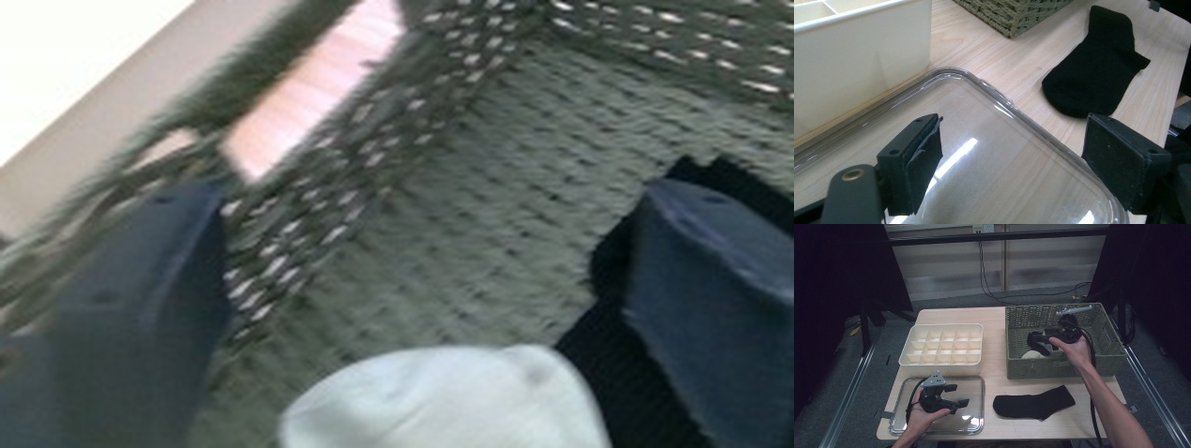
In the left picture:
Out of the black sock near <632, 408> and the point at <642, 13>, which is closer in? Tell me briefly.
Going with the black sock near <632, 408>.

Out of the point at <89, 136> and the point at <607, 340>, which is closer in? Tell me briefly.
Going with the point at <607, 340>.

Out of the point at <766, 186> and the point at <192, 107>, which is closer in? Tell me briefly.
Going with the point at <192, 107>.

